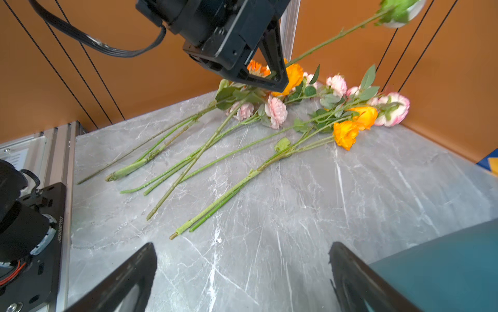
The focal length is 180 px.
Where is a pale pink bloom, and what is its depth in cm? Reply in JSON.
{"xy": [275, 109], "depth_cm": 41.5}
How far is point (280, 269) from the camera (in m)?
0.24
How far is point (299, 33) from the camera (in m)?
0.64
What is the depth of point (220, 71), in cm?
14.3
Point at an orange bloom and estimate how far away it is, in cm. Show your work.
Pixel: (367, 112)
Endpoints: (360, 107), (371, 126)
Apparent size = sqrt((371 - 360)^2 + (126 - 107)^2) = 22 px
Real size: about 5.2 cm
Distance from the camera = focal length * real size / apparent size = 180 * 5.2 / 22 = 42.5 cm
